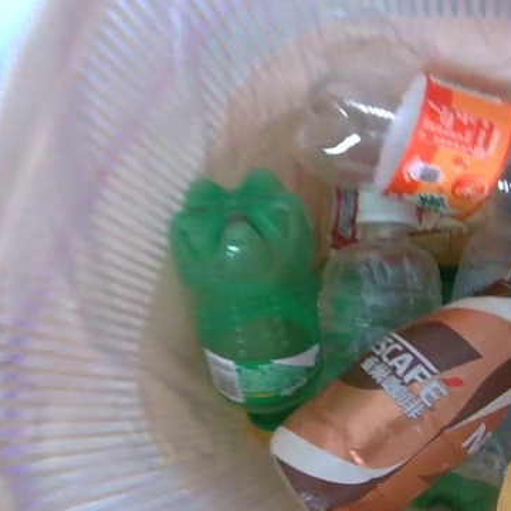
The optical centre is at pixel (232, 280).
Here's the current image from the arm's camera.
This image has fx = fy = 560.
[request] Output the position of the green-labelled bottle minus the position of the fingertips, along camera axes x right, y up, z forward, in m.
[reply] (0.003, 0.049, 0.125)
[request] Give the colourful label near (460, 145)'s coordinates in the camera frame, in m, with axes x right, y up, z forward.
[reply] (0.097, 0.057, 0.236)
